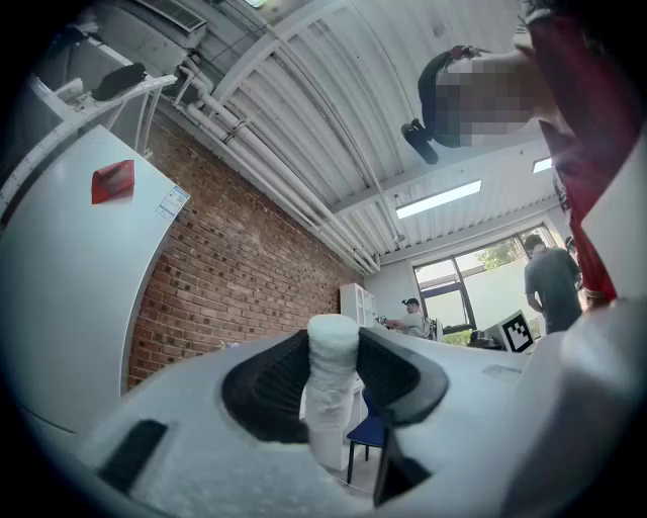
Operator: Is pixel x=364, y=345 nearer than 0.06 m to the camera or not? True or false?
Robot: False.
Operator: Depth reading at pixel x=458, y=175? Give it in m.
Robot: 1.59
Operator: does the camera sit more than 0.76 m from pixel x=272, y=167
True or false?
Robot: True.
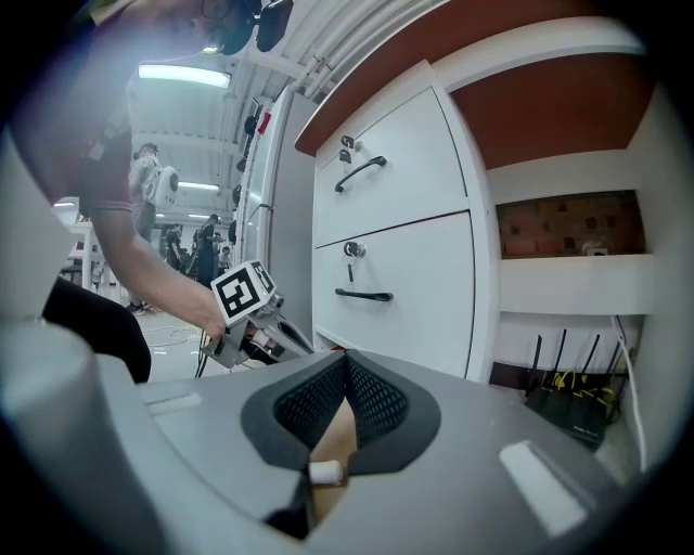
Operator: Is pixel x=408, y=300 nearer than 0.093 m to the camera or not? True or false?
Robot: False.
Operator: Depth reading at pixel x=390, y=227? Give it in m.
Robot: 0.20
Operator: does the camera sit more than 0.5 m from pixel x=286, y=215
True or false?
Robot: True.
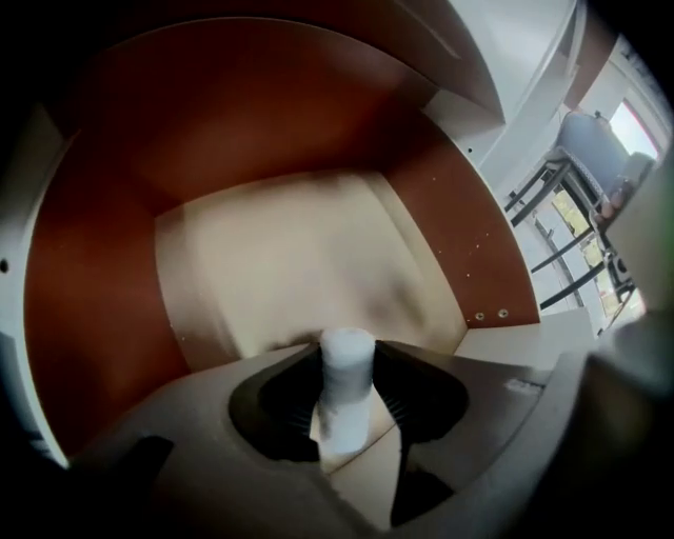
Operator: Is pixel x=239, y=336 nearer than 0.2 m to the camera or not? True or false?
Robot: True.
Operator: Depth reading at pixel x=383, y=247? Give it in m.
Robot: 0.16
Operator: does the camera sit more than 0.06 m from pixel x=316, y=264
True or false?
Robot: True.
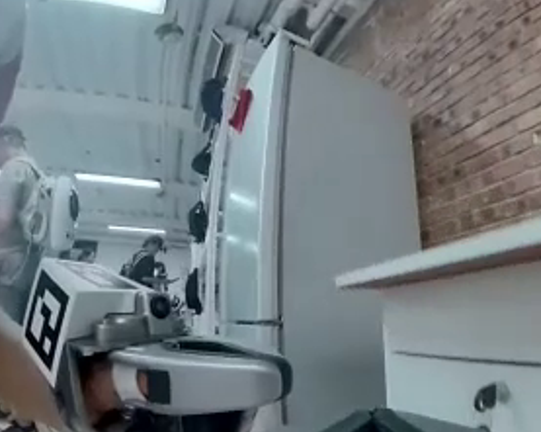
Operator: Is pixel x=325, y=14 nearer than 0.8 m to the camera or not? True or false?
Robot: False.
Operator: Depth reading at pixel x=399, y=126? Give it in m.
Robot: 0.98
Operator: does the camera sit more than 10 m from pixel x=149, y=223
True or false?
Robot: False.
